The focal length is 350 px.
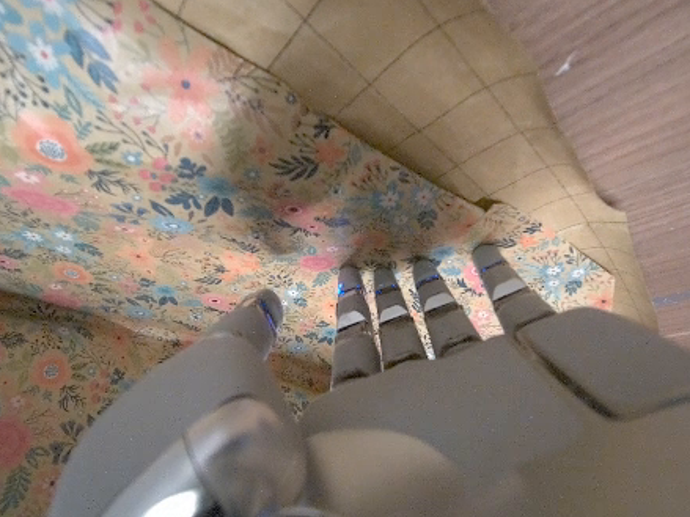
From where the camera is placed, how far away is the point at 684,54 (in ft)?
0.33

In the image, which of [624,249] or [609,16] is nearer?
[609,16]

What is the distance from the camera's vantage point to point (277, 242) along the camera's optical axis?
0.14 m

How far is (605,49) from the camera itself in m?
0.10

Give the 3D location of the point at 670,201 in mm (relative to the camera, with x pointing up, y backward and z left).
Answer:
(22, -152, -142)

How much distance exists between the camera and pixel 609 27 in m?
0.10

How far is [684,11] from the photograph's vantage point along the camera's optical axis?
92 mm

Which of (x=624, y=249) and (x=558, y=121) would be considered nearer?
(x=558, y=121)

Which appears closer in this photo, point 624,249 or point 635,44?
point 635,44

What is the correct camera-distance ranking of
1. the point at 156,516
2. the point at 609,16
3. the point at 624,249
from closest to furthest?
1. the point at 156,516
2. the point at 609,16
3. the point at 624,249

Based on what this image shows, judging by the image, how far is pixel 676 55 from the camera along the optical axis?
0.332ft

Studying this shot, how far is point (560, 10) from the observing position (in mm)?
92

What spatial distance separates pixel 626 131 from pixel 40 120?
18.2 centimetres

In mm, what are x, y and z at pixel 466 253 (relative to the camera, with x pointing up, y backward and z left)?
(2, -151, -52)

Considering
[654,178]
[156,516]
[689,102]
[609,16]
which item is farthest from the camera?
[654,178]

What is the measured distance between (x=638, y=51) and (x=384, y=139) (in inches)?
2.92

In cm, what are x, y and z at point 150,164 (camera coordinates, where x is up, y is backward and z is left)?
(2.6, -10.9, 6.0)

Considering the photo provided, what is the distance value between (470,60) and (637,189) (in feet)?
0.33

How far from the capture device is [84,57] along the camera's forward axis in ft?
0.28

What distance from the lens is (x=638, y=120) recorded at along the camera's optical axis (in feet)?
0.39

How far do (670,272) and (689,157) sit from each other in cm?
10.2

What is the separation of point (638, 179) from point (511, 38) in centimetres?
8.9

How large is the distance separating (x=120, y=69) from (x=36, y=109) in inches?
1.00
